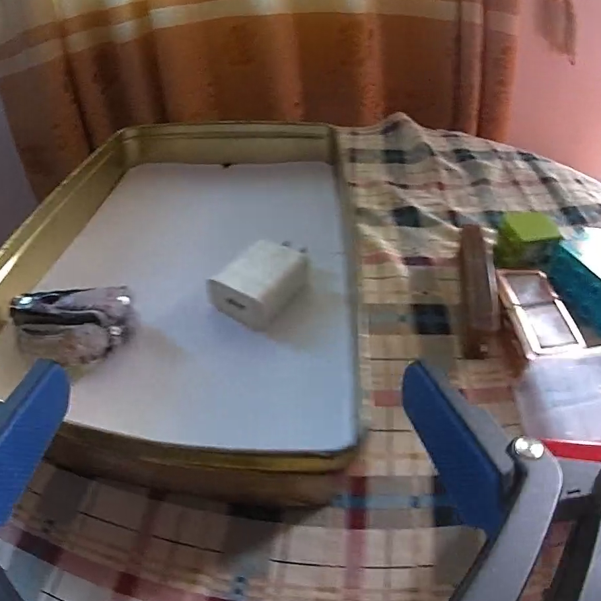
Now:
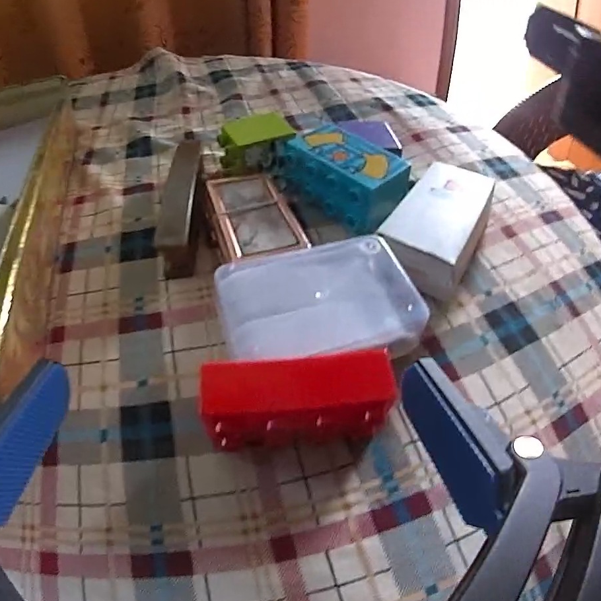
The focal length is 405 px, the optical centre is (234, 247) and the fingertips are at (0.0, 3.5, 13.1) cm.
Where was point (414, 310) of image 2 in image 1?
out of view
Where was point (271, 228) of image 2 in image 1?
[554, 324]
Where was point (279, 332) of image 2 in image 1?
[577, 420]
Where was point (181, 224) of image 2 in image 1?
[488, 310]
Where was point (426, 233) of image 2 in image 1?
out of view
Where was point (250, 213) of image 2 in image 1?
[536, 308]
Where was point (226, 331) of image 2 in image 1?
[521, 414]
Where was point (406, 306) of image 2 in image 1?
out of view
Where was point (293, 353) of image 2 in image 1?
[587, 438]
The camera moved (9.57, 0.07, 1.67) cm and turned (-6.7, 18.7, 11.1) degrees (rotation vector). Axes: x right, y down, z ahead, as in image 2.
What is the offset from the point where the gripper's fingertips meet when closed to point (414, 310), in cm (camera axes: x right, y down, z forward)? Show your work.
Same point in image 1: out of view, so can't triangulate
Estimated depth ~ 14.7 cm
Right of the camera ~ 7.1 cm
Down from the camera ~ 2.4 cm
From the fingertips = (right, down, depth) - fingertips = (7.1, 2.4, 14.7) - (0.0, 3.5, 13.1) = (7.1, -1.1, 1.6) cm
Between the fingers? no
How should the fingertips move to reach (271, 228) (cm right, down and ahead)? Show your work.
Same point in image 1: (554, 324)
Lens distortion: too large to triangulate
Estimated depth ~ 19.7 cm
Right of the camera = (x - centre x) * depth / focal length = (271 - 234) * 19.7 / 405 = 1.8 cm
Down from the camera = (y - centre y) * depth / focal length = (228 - 247) * 19.7 / 405 = -0.9 cm
From the fingertips = (right, down, depth) - fingertips = (1.8, -0.9, 19.7) - (0.0, 3.5, 13.1) = (1.8, -4.4, 6.6) cm
Between the fingers? no
